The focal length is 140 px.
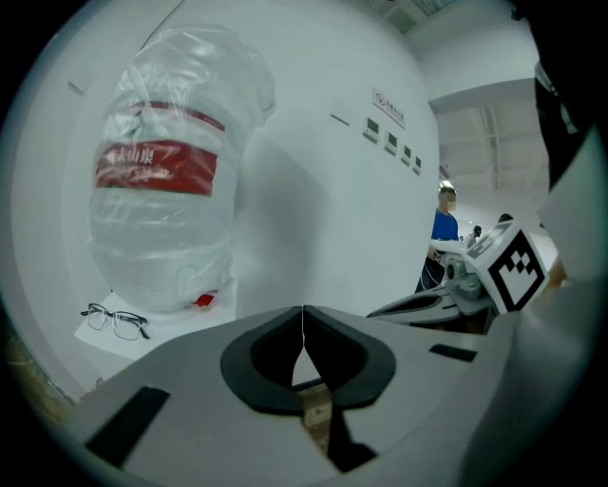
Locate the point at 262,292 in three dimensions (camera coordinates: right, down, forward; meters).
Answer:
(-0.127, 0.161, 0.421)

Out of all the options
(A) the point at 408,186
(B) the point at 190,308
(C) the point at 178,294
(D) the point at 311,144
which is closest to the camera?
(C) the point at 178,294

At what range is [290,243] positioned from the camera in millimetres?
424

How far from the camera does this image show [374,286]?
2.084ft

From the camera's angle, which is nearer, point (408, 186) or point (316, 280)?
point (316, 280)

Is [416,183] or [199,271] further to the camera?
[416,183]

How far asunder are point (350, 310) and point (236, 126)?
0.722 metres

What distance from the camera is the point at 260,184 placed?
356 mm

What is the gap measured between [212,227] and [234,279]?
9.49 inches

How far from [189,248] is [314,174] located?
37.5 cm

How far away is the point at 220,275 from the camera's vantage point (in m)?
0.222

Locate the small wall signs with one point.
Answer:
[389,104]

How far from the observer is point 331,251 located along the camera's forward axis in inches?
19.22

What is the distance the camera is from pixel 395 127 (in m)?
0.494

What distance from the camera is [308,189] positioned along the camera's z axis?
411 mm

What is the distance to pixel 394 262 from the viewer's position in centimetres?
66.3

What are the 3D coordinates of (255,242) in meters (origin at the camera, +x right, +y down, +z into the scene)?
(-0.134, 0.004, 0.383)

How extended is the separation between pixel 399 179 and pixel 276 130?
56.6 cm
